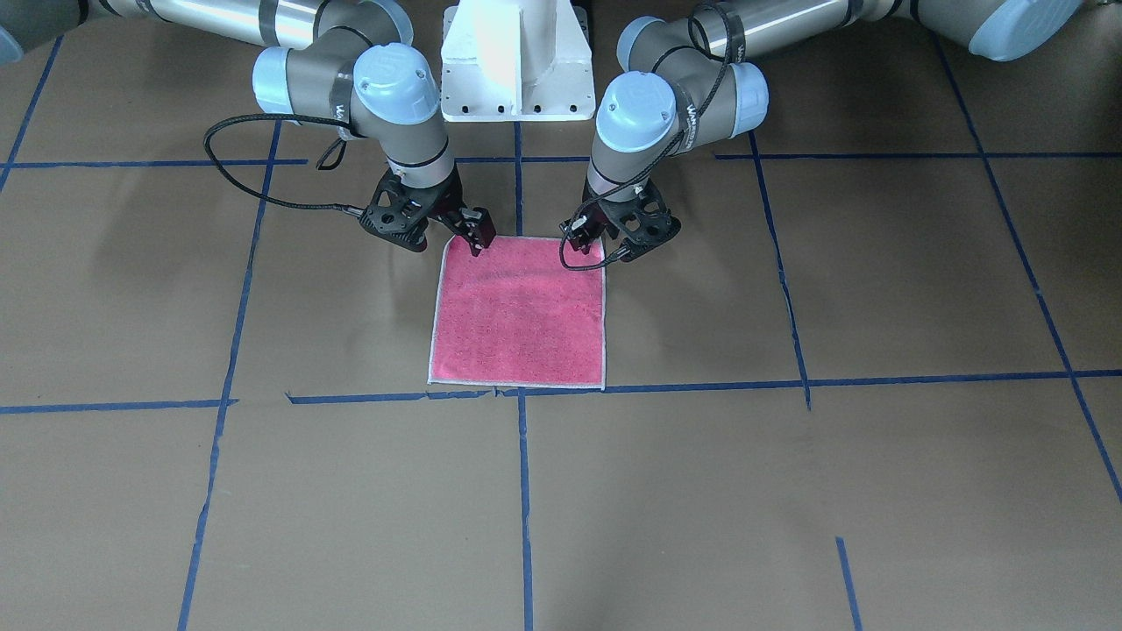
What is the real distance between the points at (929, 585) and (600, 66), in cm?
92.7
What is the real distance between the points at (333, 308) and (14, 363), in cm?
41.9
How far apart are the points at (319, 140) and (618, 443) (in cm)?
67.4
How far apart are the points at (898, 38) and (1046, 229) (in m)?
0.442
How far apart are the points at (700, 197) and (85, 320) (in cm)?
91.8
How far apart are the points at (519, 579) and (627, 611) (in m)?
0.134
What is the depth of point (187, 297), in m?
0.873
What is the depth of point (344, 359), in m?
0.845
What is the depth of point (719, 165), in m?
1.008
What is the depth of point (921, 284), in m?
0.930
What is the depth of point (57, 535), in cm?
73.4
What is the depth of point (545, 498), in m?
0.778
